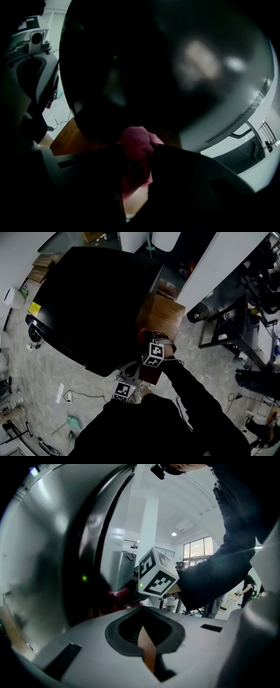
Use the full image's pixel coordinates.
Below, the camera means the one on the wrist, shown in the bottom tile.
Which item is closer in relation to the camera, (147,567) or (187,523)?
(147,567)

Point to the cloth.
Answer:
(120, 595)

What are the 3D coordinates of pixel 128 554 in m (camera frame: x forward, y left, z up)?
(1.285, 0.264, 0.411)

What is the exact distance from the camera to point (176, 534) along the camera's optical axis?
5.359 m

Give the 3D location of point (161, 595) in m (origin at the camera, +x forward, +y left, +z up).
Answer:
(0.140, -0.046, -0.046)

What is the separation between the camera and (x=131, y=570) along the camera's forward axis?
1.339 metres

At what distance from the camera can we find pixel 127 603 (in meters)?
0.186

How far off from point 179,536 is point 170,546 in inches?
55.87

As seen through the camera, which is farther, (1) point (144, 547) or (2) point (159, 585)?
(1) point (144, 547)

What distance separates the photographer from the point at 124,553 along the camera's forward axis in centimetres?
127.4

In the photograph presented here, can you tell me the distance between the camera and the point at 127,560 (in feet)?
4.276

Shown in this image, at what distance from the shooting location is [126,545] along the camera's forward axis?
6.336 m

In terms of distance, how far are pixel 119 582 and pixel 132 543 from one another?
6140 mm

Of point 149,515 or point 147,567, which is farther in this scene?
point 149,515

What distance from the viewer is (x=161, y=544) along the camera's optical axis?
20.701 feet

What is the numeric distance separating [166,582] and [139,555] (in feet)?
2.675

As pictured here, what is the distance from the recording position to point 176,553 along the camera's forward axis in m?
6.452

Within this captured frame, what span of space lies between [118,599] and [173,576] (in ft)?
0.541
